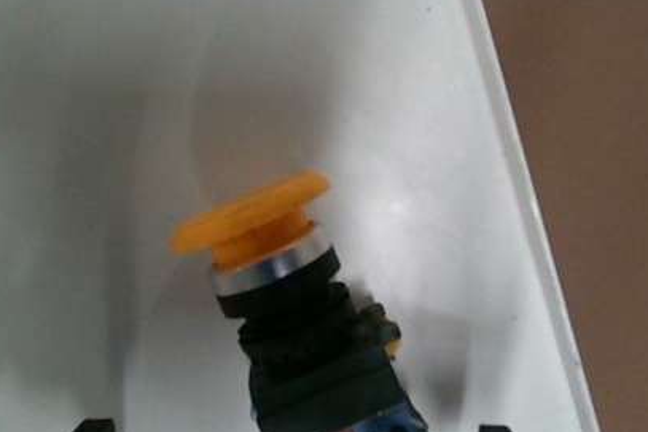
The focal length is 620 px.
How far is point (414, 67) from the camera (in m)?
0.163
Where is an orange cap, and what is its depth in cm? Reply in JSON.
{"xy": [260, 223], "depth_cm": 13.4}
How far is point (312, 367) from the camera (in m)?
0.137
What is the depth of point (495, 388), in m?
0.170
